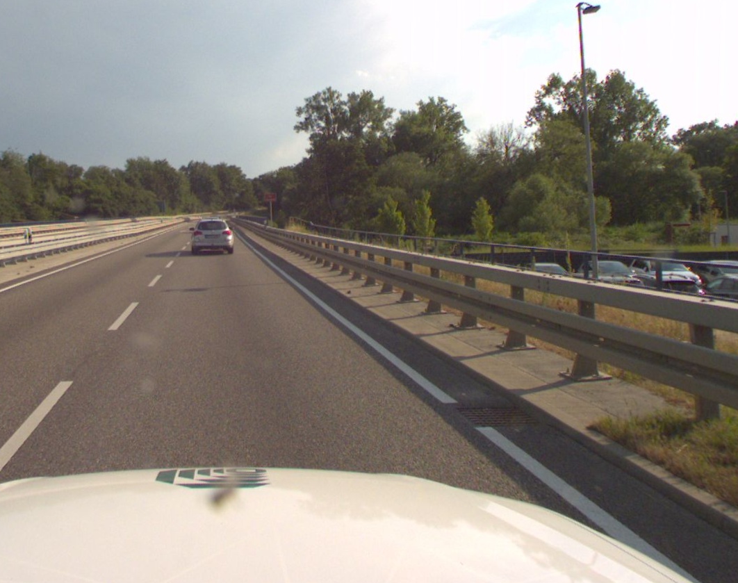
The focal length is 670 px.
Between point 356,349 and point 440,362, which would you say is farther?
point 356,349

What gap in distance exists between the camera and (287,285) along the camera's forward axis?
52.1ft

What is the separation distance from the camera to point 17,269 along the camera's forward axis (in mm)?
20390

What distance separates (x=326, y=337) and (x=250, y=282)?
7.98m

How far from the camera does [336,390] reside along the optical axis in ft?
21.5

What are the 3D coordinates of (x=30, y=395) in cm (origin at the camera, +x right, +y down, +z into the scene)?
(-315, 99, 591)

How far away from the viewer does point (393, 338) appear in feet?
30.3

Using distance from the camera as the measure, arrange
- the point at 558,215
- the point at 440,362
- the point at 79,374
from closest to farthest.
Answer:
the point at 79,374 → the point at 440,362 → the point at 558,215

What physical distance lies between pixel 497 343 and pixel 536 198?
71.7m

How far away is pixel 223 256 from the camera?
2760 centimetres

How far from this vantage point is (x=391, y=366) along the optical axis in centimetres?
757

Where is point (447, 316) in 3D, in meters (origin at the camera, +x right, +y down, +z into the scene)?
(1.01, 0.32, 10.40)

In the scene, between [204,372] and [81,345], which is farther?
[81,345]

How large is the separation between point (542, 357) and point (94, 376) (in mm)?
4223

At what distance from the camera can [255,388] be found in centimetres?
642

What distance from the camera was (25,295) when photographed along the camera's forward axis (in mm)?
13610

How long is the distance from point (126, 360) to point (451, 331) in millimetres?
4174

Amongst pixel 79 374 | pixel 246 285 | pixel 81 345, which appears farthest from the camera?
pixel 246 285

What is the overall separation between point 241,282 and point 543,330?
10985 mm

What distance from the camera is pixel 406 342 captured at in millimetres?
8853

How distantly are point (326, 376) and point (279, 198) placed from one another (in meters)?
46.7

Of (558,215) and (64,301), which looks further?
(558,215)

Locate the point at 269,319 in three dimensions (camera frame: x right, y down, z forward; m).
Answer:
(-1.62, 0.44, 10.78)
